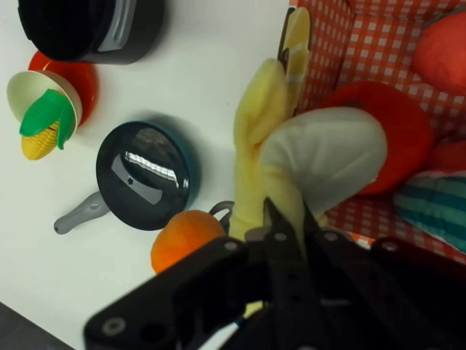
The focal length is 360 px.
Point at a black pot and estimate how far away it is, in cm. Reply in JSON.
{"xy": [107, 37], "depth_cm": 28.7}
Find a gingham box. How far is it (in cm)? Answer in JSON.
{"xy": [365, 30], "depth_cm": 29.0}
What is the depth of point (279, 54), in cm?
22.6
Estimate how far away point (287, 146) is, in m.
0.16
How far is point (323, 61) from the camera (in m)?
0.27
